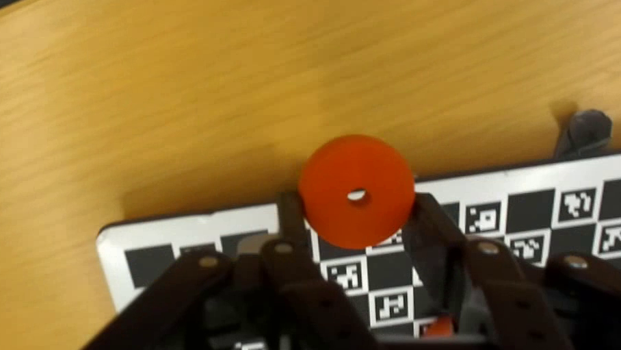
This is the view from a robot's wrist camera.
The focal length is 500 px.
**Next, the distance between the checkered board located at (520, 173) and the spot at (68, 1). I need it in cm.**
19.1 cm

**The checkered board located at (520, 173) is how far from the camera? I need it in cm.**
21.2 cm

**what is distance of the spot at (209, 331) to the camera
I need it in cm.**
11.5 cm

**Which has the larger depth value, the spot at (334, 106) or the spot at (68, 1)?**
the spot at (334, 106)

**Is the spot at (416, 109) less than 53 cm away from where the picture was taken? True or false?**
true

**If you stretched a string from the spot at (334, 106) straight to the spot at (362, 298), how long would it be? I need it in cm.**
8.6 cm

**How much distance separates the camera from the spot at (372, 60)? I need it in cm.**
20.7 cm

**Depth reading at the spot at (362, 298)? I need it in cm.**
22.9 cm

